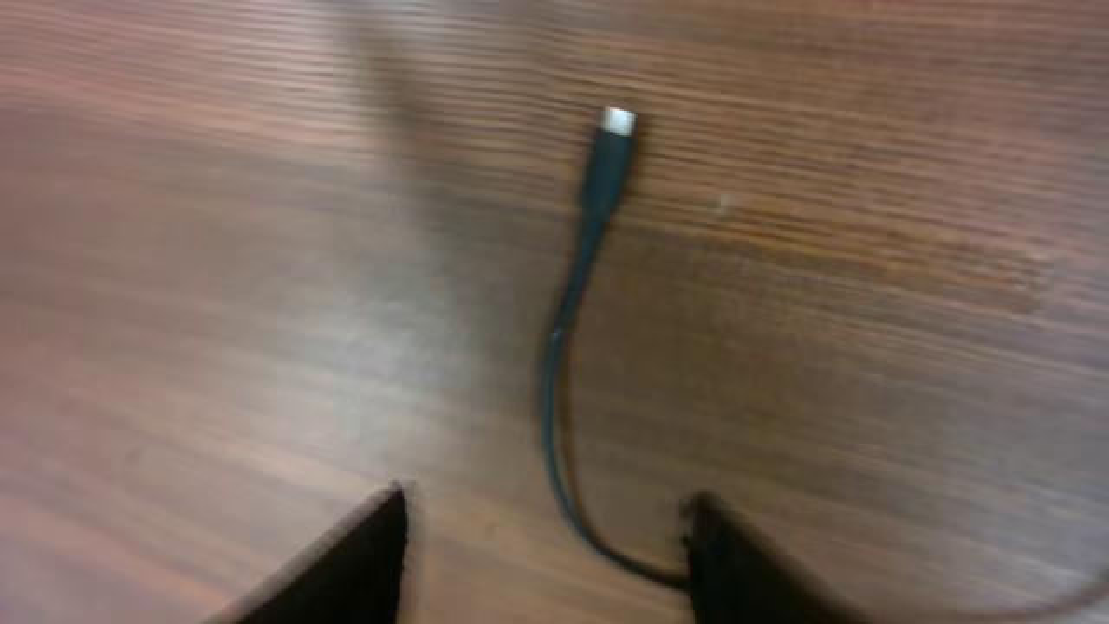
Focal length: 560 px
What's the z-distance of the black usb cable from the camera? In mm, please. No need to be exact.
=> 165
